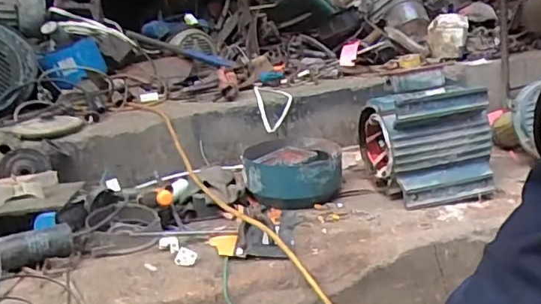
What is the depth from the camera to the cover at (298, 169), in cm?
108.6
